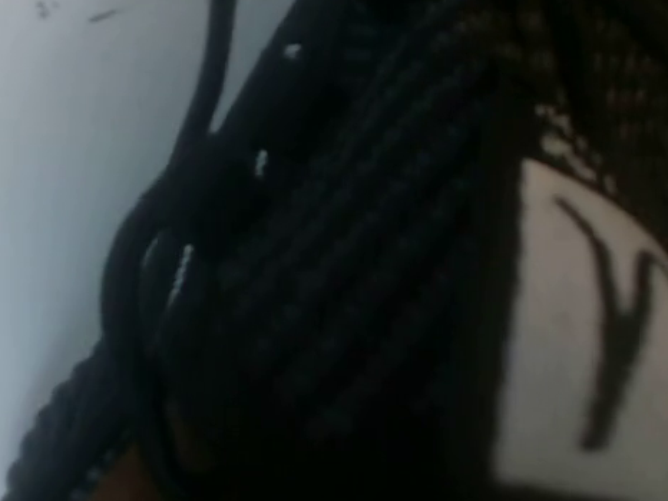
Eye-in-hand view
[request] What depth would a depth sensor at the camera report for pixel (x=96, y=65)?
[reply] 17.1cm
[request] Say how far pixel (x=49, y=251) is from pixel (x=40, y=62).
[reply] 3.8cm
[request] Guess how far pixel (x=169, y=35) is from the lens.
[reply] 16.8cm
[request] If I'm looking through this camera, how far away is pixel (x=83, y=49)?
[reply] 17.1cm
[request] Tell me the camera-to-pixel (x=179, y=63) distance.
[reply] 16.9cm
